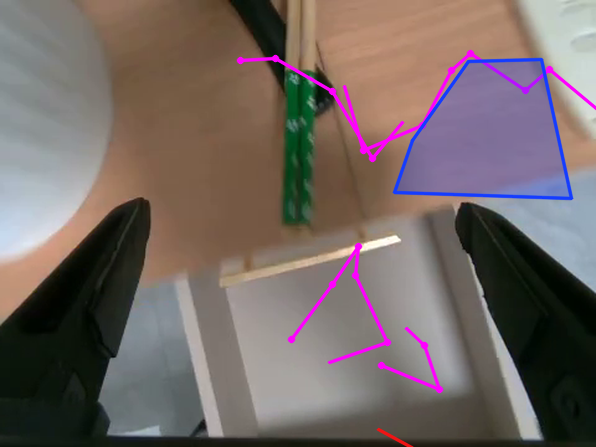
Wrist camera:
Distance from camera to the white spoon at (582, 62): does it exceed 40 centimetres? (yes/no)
no
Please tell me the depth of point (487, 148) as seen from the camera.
20.5 centimetres
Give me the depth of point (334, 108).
21.4 centimetres
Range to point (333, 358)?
60.4 centimetres
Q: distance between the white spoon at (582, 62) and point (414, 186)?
9.7 centimetres
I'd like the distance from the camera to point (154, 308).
100.2 centimetres
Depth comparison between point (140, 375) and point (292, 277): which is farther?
point (140, 375)
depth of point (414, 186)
20.7 centimetres
